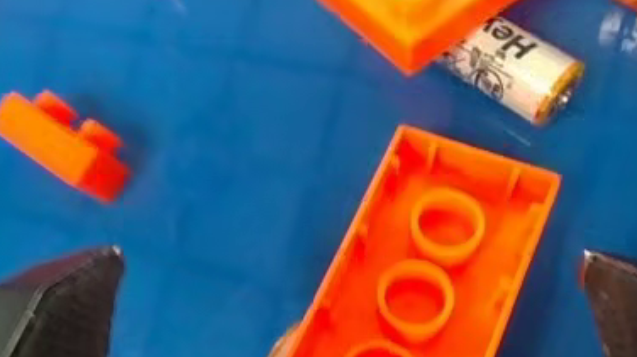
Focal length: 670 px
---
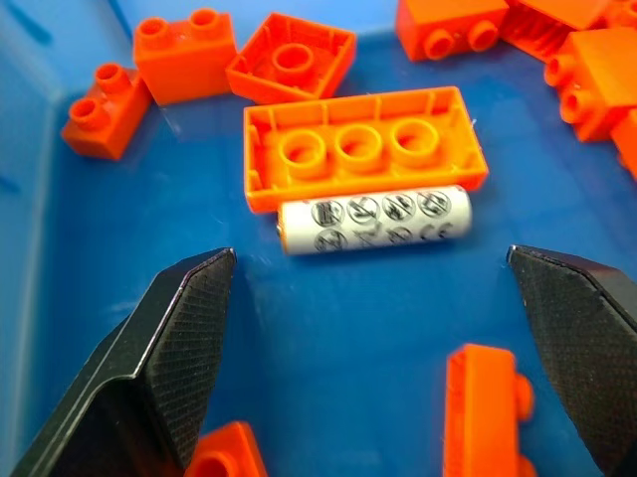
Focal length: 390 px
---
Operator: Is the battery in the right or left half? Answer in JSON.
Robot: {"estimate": "right"}
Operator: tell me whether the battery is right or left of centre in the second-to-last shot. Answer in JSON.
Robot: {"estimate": "right"}
